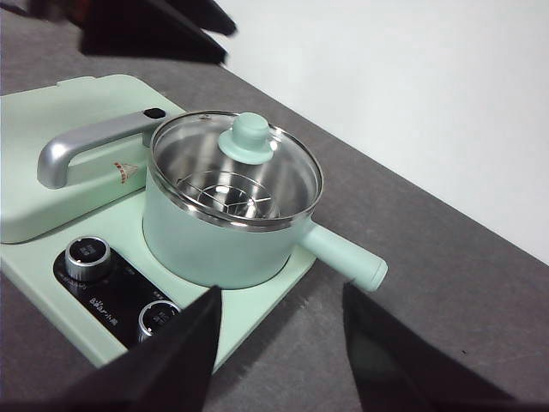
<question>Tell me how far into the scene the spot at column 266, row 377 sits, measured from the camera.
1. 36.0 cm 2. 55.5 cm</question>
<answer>1</answer>
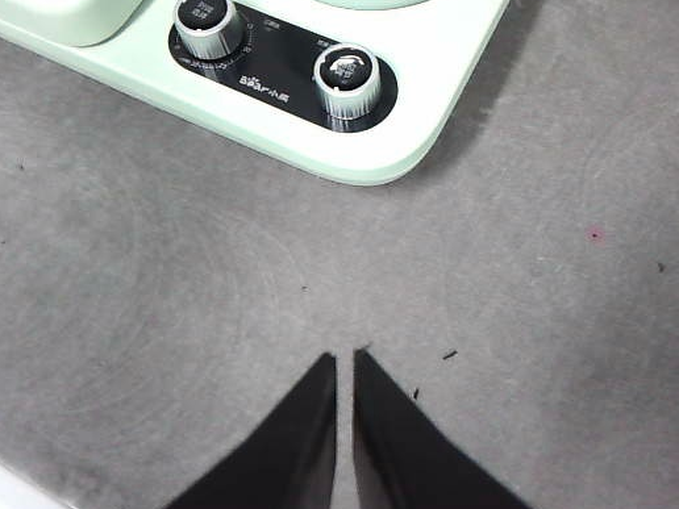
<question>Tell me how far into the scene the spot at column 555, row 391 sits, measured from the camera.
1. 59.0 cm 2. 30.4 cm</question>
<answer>2</answer>
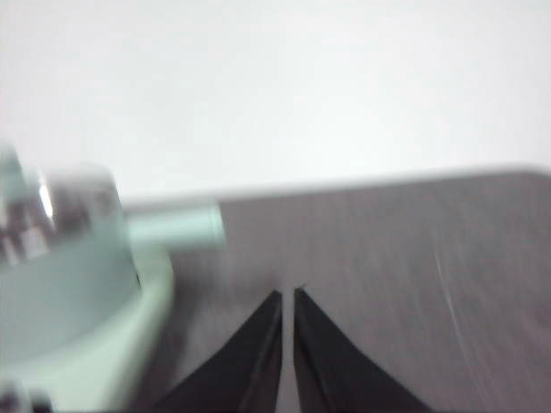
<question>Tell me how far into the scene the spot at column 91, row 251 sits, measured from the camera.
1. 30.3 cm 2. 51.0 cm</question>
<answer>1</answer>
